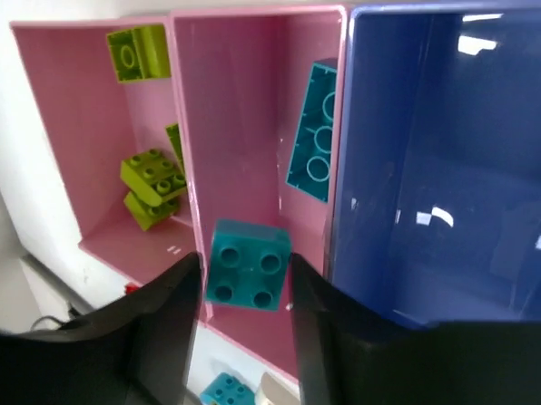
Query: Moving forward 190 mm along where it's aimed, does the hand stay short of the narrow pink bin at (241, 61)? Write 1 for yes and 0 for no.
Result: 0
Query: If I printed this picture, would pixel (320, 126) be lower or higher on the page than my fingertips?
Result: Higher.
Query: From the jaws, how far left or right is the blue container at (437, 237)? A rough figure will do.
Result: Right 95 mm.
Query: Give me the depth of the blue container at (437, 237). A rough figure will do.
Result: 177 mm.
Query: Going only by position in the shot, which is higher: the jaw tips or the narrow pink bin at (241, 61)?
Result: The narrow pink bin at (241, 61).
